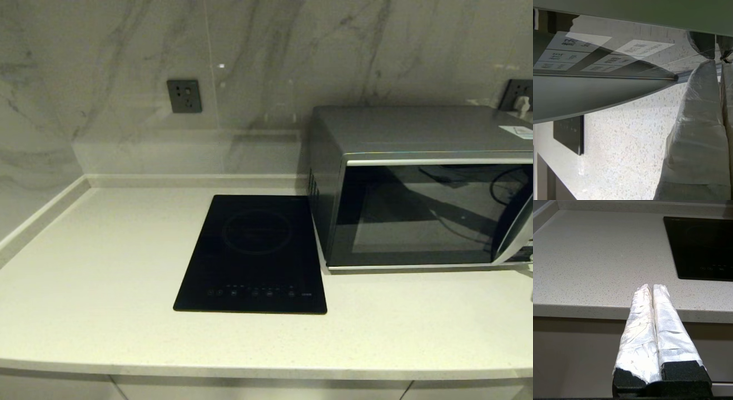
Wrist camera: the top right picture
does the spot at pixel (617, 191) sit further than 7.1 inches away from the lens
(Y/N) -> Y
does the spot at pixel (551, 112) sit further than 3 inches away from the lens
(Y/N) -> Y
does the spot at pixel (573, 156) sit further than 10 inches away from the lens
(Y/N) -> Y
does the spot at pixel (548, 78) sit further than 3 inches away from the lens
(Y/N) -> Y
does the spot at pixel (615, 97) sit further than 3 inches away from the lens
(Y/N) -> Y
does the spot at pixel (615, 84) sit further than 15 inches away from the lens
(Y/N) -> N
